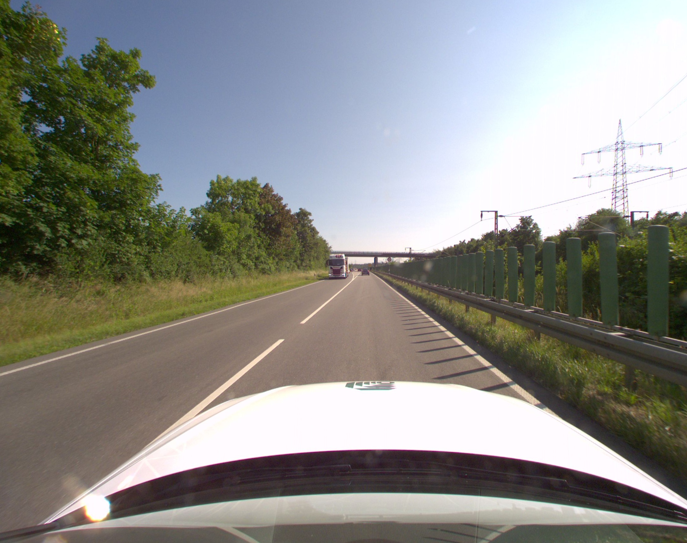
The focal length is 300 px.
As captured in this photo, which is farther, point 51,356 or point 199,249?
point 199,249

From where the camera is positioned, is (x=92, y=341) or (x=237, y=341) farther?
(x=92, y=341)

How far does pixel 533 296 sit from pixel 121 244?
16.4 m

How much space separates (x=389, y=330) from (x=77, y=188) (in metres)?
12.4

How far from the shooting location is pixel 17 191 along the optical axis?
9.59 meters

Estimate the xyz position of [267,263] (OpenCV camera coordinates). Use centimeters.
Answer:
(-776, -86, 3186)

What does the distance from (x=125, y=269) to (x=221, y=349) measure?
10568 mm

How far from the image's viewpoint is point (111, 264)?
13393mm

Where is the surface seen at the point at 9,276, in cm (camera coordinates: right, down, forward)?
(-1048, 16, 1037)

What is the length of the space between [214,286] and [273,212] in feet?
53.7

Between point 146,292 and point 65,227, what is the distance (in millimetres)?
3692

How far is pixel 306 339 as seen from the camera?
21.6 ft

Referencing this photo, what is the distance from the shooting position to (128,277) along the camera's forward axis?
13.6m

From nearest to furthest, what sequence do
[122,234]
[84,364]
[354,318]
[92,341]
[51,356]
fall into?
[84,364] → [51,356] → [92,341] → [354,318] → [122,234]

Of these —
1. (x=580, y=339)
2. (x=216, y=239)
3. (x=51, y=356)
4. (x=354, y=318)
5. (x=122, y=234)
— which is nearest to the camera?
(x=580, y=339)

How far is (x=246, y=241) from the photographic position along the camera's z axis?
1032 inches

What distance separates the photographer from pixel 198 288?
1747 centimetres

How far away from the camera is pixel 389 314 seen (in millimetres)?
9826

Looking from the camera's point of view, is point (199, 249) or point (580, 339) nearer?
point (580, 339)

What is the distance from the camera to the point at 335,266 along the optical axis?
146 feet

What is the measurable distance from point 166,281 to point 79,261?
4.08 meters

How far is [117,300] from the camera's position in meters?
11.6

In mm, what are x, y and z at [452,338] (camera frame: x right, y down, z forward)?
(2381, 1432, 6335)
